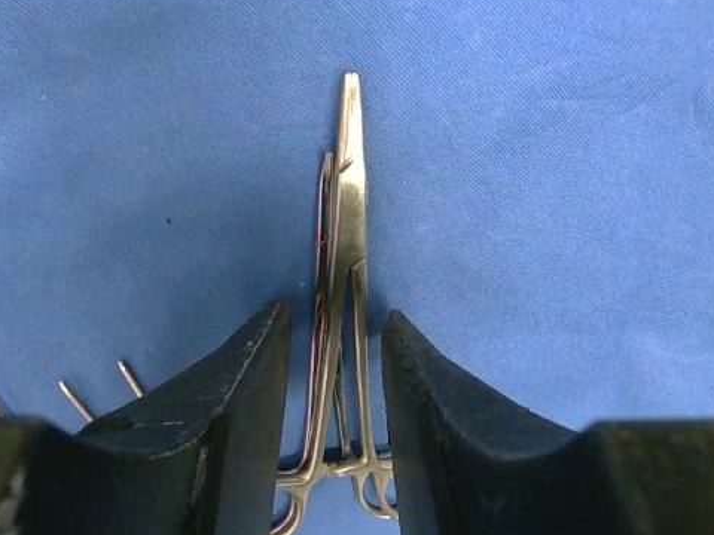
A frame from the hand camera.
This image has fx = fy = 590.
Q: With the surface at (588,506) as zero, what's the depth of the surface at (539,250)? No need to be exact.
A: about 117 millimetres
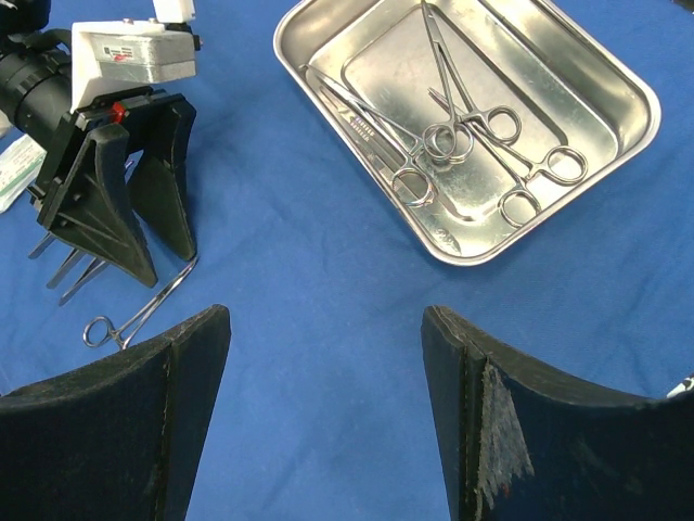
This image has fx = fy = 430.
Q: With the surface at (606,262) as zero, what's the depth of the surface at (183,159)? No need to be exact.
A: about 57 millimetres
